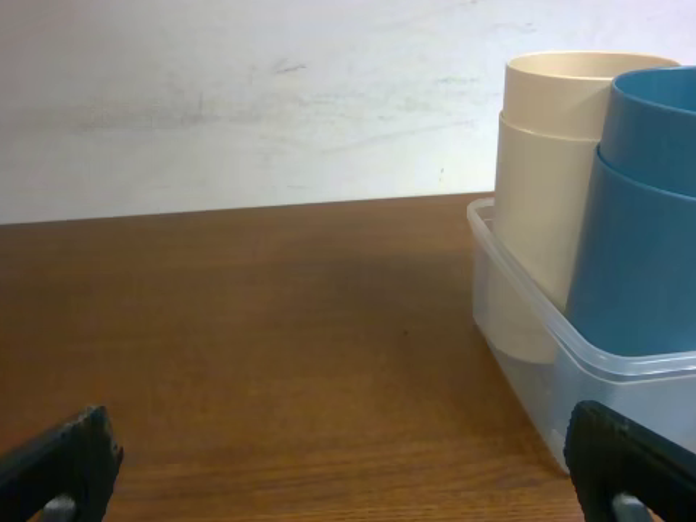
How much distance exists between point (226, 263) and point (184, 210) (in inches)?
6.85

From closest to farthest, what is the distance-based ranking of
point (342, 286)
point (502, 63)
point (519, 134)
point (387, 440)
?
point (519, 134) → point (387, 440) → point (342, 286) → point (502, 63)

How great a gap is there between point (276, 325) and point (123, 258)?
23.5 cm

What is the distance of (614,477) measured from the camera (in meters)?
0.08

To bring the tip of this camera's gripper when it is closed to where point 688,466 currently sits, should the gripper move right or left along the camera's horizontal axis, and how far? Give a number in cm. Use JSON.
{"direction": "right", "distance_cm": 5.0}

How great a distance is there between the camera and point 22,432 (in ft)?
1.04

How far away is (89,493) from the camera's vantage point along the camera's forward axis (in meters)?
0.08

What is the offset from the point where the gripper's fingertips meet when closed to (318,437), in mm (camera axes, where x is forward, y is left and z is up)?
(206, 18, -79)

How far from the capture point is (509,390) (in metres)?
0.33

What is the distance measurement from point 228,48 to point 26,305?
0.35 meters

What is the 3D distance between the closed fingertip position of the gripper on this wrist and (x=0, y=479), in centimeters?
5.6

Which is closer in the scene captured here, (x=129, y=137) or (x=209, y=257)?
(x=209, y=257)

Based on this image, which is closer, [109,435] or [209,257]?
[109,435]

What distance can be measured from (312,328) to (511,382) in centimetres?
16.2

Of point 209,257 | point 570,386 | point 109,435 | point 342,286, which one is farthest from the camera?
point 209,257

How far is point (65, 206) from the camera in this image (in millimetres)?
625

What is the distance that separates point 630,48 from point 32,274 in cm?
72.8

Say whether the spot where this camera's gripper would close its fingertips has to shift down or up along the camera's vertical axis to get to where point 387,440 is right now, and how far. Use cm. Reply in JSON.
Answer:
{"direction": "down", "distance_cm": 7.9}

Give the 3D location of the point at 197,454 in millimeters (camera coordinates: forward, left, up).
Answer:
(294, 95, -122)

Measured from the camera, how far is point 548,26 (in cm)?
53.7

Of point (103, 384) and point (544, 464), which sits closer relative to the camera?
point (544, 464)

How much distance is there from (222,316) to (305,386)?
0.394 feet

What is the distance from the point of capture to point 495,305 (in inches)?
12.94

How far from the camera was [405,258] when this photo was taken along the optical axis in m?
0.48

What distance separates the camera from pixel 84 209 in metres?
0.63

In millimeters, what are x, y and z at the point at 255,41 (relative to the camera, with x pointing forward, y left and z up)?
(534, 105, 250)

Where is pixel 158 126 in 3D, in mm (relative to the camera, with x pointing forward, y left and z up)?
(579, 234, 166)
